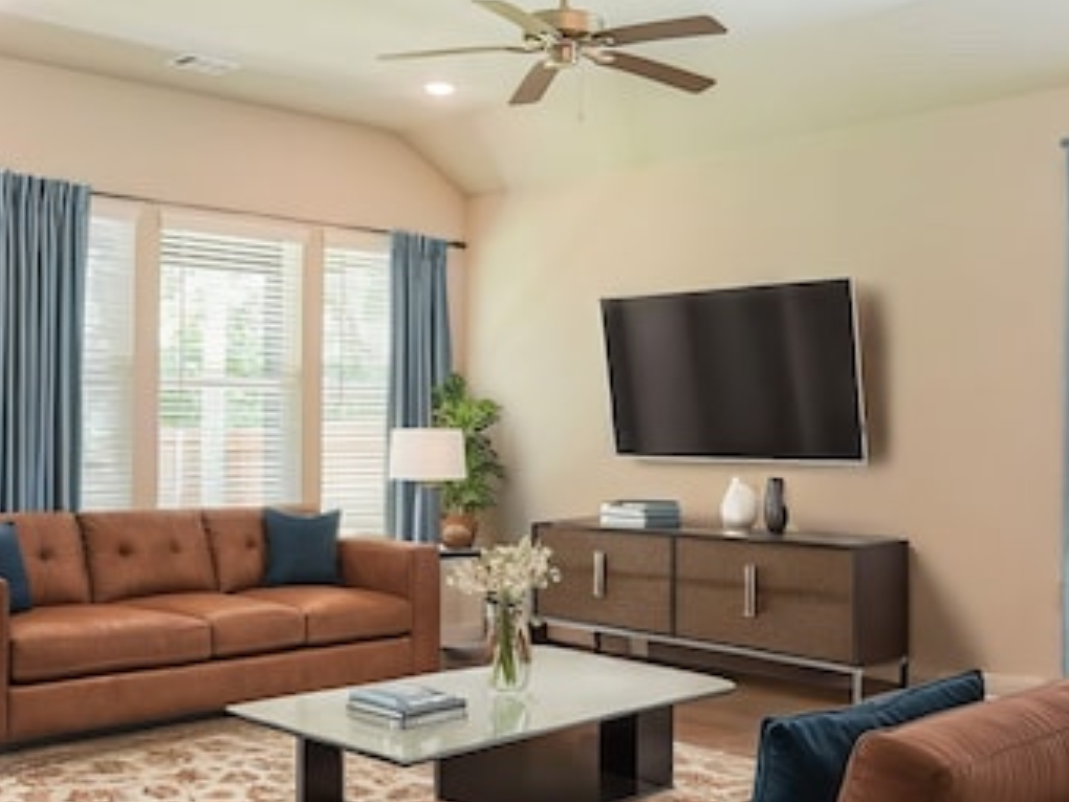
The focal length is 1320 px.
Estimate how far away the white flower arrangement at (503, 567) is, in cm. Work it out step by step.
Endpoints: (449, 586), (553, 553)
Physical size: about 35.2 cm
Apparent size = sqrt((553 - 449)^2 + (586 - 553)^2) = 109 px
Distance from the camera = focal length * physical size / apparent size = 1320 * 35.2 / 109 = 426.3 cm
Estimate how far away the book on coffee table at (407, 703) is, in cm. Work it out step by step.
Endpoints: (347, 706), (466, 706)
Physical size: about 35.8 cm
Apparent size = 466 - 347 = 119 px
Distance from the camera = focal length * physical size / apparent size = 1320 * 35.8 / 119 = 397.1 cm
